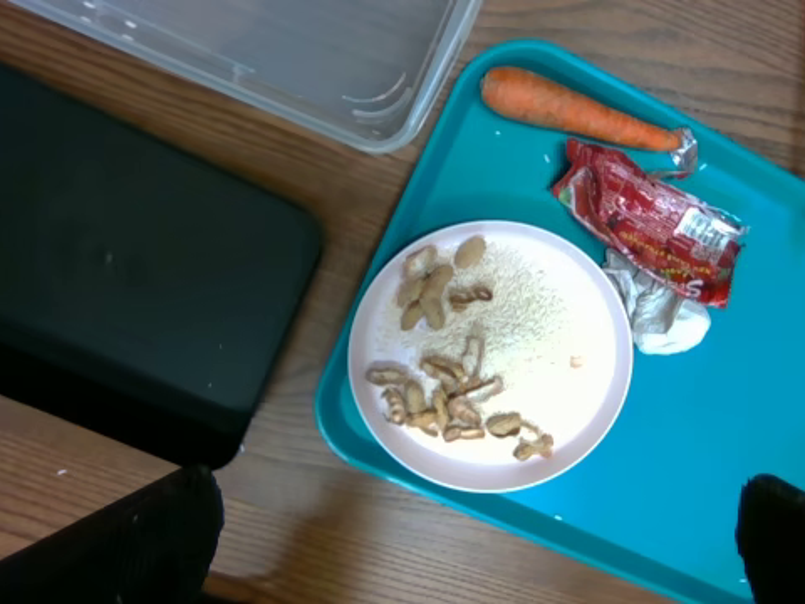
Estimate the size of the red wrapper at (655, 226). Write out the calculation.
Physical size: about 12.2 cm
Edge pixels: (567, 174), (732, 271)
Size in pixels = sqrt((732 - 567)^2 + (271 - 174)^2) = 191 px
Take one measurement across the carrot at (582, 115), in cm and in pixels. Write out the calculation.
Physical size: about 12.8 cm
Edge pixels: (482, 82), (676, 147)
Size in pixels = sqrt((676 - 482)^2 + (147 - 82)^2) = 205 px
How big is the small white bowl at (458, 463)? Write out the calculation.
Physical size: about 18.7 cm
Edge pixels: (349, 357), (631, 357)
Size in pixels = 631 - 349 = 282 px
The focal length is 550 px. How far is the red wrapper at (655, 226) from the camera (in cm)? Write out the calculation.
Distance = focal length * physical size / size in pixels = 550 * 12.2 / 191 = 35.1 cm
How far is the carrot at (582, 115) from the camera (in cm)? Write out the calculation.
Distance = focal length * physical size / size in pixels = 550 * 12.8 / 205 = 34.3 cm
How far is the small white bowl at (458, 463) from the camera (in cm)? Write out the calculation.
Distance = focal length * physical size / size in pixels = 550 * 18.7 / 282 = 36.5 cm
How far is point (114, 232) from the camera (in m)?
0.35
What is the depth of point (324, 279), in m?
0.36
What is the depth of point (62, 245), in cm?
34.9
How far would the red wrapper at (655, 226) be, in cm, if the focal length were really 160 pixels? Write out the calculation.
Distance = focal length * physical size / size in pixels = 160 * 12.2 / 191 = 10.2 cm
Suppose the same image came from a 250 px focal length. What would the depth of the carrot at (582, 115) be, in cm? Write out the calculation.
Distance = focal length * physical size / size in pixels = 250 * 12.8 / 205 = 15.6 cm
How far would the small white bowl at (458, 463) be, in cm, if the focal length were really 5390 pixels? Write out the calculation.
Distance = focal length * physical size / size in pixels = 5390 * 18.7 / 282 = 357.4 cm
